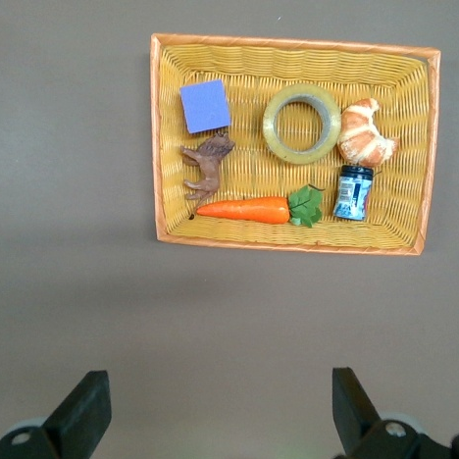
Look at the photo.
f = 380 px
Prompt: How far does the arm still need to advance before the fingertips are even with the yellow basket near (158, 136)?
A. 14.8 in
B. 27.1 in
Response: A. 14.8 in

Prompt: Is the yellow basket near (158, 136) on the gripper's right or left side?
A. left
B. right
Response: A. left

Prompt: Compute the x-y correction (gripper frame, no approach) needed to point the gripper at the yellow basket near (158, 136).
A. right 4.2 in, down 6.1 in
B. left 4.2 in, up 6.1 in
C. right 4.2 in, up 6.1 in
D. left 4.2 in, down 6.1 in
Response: B. left 4.2 in, up 6.1 in

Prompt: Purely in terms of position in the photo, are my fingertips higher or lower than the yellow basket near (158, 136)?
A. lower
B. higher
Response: A. lower

